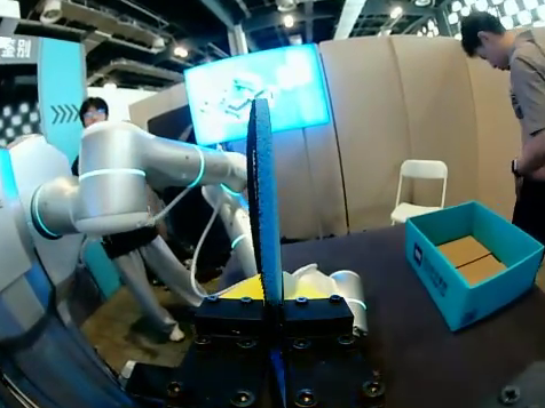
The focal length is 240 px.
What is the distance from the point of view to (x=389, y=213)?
204.6cm

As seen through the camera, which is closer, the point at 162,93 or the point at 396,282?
the point at 396,282

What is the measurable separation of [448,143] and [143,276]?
8.542 ft

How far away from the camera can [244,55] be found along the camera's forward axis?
1538 mm

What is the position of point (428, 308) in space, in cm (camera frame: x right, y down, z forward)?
(39.3, 27.4, 47.8)

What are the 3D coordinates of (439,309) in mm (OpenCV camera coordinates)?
(411, 274, 455)

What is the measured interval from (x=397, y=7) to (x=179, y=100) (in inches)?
202.81

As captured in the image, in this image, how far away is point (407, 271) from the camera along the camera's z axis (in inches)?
25.20

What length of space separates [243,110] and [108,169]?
1525 millimetres

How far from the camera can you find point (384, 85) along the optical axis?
165.1 centimetres

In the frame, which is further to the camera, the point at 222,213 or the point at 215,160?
the point at 222,213

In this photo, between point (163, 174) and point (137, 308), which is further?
point (137, 308)

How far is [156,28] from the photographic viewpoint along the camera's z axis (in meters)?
3.647

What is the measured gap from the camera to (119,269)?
3.984 ft

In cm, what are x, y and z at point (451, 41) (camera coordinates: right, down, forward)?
(162.2, -141.8, 133.2)

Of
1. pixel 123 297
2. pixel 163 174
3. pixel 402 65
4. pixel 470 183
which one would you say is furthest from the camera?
pixel 123 297

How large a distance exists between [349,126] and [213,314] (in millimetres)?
1994

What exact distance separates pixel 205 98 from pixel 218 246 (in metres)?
1.427

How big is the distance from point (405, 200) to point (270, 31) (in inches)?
231.34

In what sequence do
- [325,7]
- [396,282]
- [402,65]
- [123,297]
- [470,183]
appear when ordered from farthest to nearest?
1. [325,7]
2. [123,297]
3. [470,183]
4. [402,65]
5. [396,282]

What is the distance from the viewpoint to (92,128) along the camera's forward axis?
294 millimetres

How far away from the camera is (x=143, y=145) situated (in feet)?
1.174

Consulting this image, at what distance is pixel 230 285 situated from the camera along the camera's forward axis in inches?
30.82
